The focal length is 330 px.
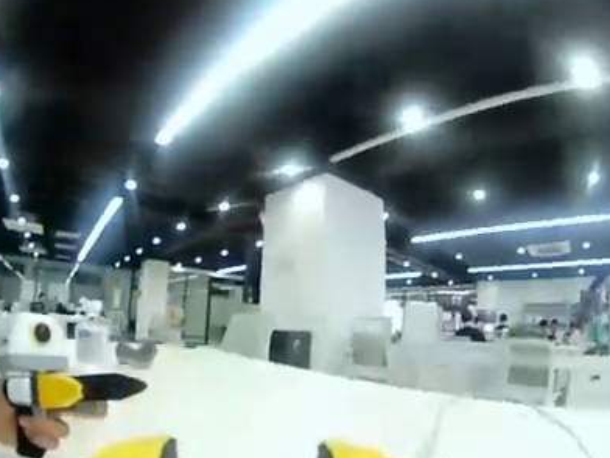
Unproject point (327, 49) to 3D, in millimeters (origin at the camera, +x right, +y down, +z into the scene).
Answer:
(220, -1321, 2147)

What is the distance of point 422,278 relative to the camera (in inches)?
220.73

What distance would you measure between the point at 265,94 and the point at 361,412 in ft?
7.990

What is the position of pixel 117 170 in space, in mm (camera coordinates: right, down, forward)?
(-2026, -731, 3186)

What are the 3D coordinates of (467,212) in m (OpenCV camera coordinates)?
(2.261, -0.309, 4.161)

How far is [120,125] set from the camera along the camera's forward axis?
2613 mm

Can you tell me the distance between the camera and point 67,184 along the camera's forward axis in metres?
3.219

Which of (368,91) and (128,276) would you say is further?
(128,276)

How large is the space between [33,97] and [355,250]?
3266 millimetres

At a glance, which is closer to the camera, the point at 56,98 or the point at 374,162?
the point at 56,98

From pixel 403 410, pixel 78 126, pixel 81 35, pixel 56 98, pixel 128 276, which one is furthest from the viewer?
pixel 128 276

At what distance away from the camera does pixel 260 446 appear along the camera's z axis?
49.0cm

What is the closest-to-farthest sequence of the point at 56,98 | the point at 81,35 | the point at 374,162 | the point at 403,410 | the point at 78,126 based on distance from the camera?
the point at 403,410 → the point at 81,35 → the point at 56,98 → the point at 78,126 → the point at 374,162

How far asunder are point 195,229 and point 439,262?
13.378ft

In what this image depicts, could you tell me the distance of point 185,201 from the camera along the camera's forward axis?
12.779 feet

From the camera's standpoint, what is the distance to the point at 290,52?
2.163 m

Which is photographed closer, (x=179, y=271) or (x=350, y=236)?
(x=350, y=236)

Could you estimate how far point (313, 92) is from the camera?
253.9 cm

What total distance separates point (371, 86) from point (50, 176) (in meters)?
3.570

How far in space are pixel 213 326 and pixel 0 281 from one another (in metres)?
3.829

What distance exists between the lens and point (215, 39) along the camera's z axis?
199.6 cm

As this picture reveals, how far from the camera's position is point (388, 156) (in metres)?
3.254

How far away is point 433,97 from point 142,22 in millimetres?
2296
